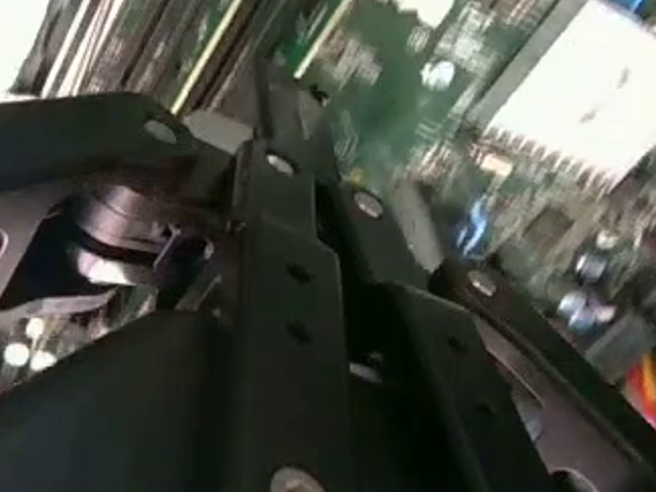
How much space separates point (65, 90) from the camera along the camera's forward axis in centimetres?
20.5

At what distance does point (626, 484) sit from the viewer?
107 millimetres

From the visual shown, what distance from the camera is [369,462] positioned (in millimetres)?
86

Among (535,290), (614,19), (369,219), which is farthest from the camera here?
(535,290)

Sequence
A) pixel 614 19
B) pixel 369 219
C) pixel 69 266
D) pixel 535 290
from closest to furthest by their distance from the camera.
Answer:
pixel 69 266
pixel 369 219
pixel 614 19
pixel 535 290

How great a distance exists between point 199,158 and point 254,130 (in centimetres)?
1.6

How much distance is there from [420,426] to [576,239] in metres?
0.183

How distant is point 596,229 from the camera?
259mm

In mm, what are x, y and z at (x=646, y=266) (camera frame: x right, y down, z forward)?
(99, 5, 268)

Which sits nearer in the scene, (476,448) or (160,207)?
(476,448)

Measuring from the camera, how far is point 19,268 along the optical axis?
0.337 ft

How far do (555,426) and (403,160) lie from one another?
13.0 centimetres

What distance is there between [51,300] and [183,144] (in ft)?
0.109

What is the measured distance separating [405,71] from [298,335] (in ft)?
0.464

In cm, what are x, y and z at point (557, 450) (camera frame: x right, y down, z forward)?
(3.0, 2.6, 11.4)

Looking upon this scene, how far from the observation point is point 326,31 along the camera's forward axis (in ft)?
0.670

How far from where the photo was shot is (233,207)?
0.368ft

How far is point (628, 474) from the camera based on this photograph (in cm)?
10.7

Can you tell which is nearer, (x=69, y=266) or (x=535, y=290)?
(x=69, y=266)

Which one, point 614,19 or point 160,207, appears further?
point 614,19

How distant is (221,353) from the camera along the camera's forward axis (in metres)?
0.084

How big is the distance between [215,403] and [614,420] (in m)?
0.060

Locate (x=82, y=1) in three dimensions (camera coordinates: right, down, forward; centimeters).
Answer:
(-6.1, -6.0, 18.8)
